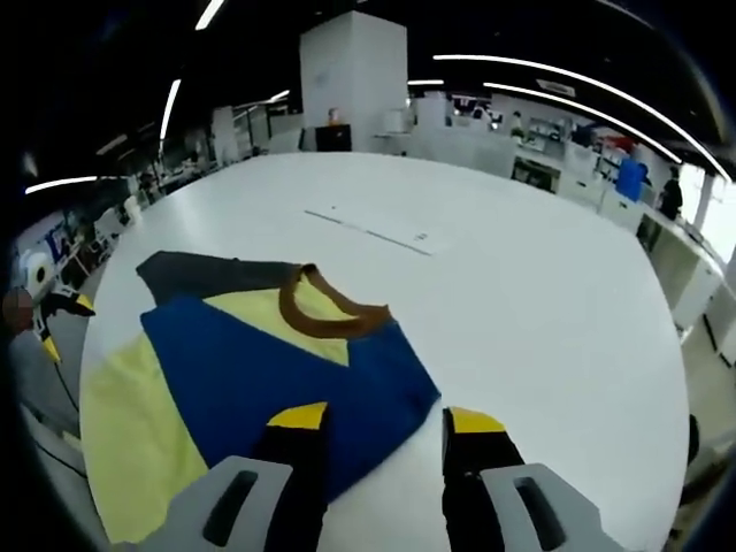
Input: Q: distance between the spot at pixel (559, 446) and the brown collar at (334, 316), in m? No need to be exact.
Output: 0.23 meters
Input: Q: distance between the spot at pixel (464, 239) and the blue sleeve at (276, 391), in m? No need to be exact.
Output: 0.32 meters
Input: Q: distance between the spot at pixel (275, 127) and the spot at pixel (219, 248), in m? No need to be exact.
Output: 5.24 meters
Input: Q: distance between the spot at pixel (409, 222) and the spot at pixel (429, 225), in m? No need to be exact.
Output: 0.03 meters
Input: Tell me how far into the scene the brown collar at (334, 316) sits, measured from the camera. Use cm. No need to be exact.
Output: 23 centimeters
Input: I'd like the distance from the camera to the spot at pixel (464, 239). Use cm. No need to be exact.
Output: 35 centimeters
